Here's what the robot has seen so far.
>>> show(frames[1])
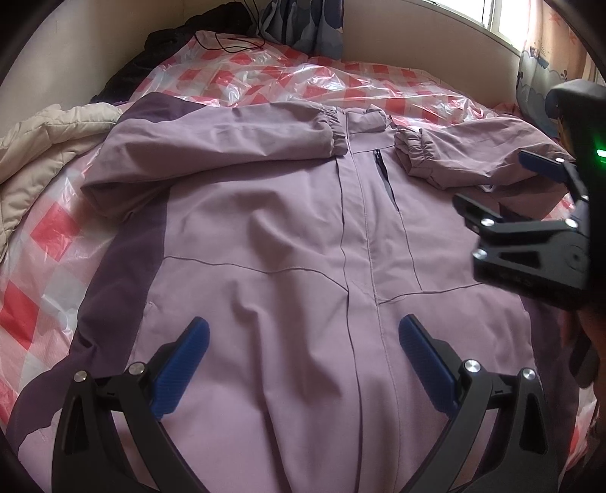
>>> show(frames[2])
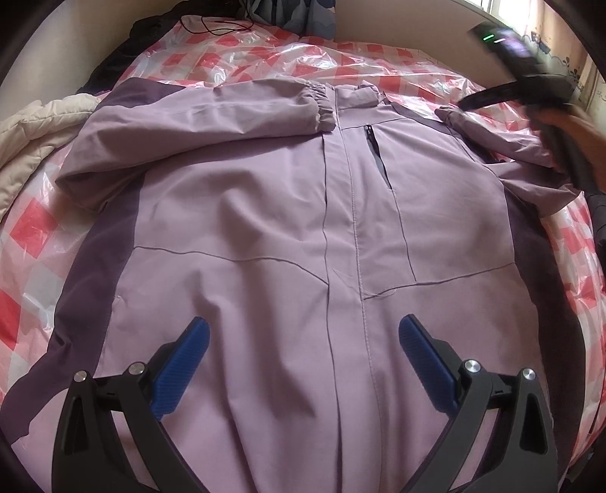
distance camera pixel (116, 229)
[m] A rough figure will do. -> Roughly 0.17 m
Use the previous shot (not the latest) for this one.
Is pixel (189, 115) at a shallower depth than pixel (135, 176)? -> No
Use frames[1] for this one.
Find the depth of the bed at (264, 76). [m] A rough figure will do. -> Roughly 0.51 m
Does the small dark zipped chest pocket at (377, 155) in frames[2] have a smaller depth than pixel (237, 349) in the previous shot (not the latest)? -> No
